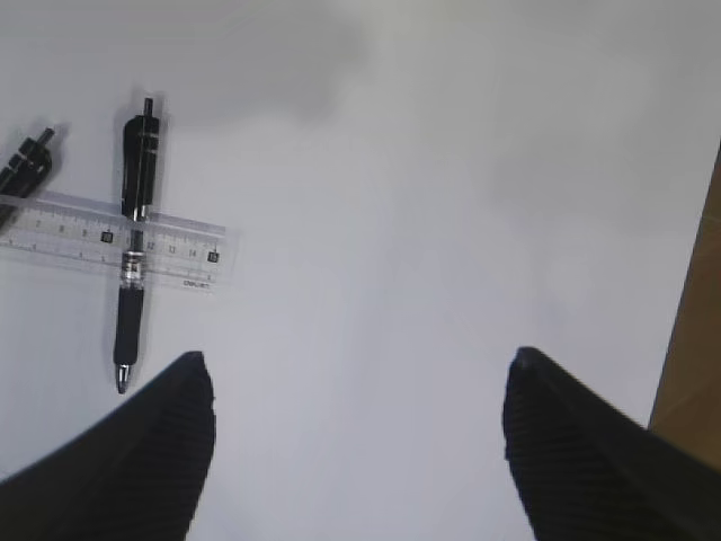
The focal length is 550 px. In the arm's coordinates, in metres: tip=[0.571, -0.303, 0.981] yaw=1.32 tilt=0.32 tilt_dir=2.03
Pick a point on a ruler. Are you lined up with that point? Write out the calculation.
Ruler: at (112, 238)
Where the gripper would land: (264, 223)
Gap right in the picture ≈ -0.074 m
Gap up in the picture ≈ -0.002 m
Picture right, in the arm's axes = (cos(yaw), sin(yaw)) = (cos(1.32), sin(1.32)) = (0.248, 0.969)
Picture up, in the arm's axes = (-sin(yaw), cos(yaw)) = (-0.969, 0.248)
Move = gap right · picture right + gap up · picture up = -0.074 · (0.248, 0.969) + (-0.002) · (-0.969, 0.248) = (-0.016, -0.072) m
Target = tip + move = (0.571, -0.303) + (-0.016, -0.072) = (0.555, -0.375) m
Distance to move = √((-0.016)² + (-0.072)²) = 0.074 m
Lined up (within 0.02 m)? 0.074 ≥ 0.02, so no
